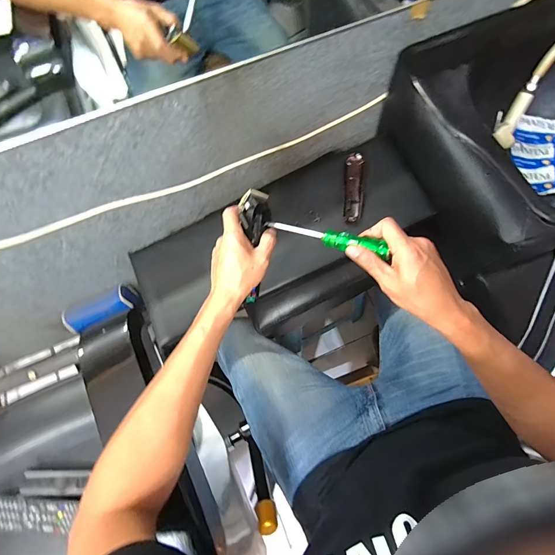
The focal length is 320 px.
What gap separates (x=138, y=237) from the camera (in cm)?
80.2

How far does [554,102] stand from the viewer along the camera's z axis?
2.133 ft

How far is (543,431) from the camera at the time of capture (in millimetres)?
354

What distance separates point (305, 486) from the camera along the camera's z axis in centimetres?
55.1

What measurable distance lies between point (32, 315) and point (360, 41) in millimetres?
1062

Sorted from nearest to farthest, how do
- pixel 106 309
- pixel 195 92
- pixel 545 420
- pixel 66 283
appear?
pixel 545 420 → pixel 195 92 → pixel 66 283 → pixel 106 309

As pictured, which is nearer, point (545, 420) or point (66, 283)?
point (545, 420)

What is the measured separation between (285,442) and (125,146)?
0.573 meters

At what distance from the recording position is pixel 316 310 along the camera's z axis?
1.204 m

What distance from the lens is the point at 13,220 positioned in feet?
2.017

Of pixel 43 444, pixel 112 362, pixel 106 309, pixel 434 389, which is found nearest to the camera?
pixel 112 362

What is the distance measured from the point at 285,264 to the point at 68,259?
53.0 cm

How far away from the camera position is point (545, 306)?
1.980ft

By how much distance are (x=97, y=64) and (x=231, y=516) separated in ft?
3.838

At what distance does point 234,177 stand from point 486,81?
555 mm

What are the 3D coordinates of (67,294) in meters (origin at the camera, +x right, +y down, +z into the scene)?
(-0.562, 0.045, 0.915)

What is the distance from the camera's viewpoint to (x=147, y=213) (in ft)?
2.438

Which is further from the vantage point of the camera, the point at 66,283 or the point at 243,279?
the point at 66,283

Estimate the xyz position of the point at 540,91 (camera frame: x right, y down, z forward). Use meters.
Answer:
(0.573, -0.404, 0.660)

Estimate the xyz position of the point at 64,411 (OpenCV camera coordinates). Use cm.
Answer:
(-41.9, 26.4, 67.8)

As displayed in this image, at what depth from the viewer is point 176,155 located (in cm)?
60.7

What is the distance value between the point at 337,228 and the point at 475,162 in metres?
0.253

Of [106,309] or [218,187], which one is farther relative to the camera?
[106,309]
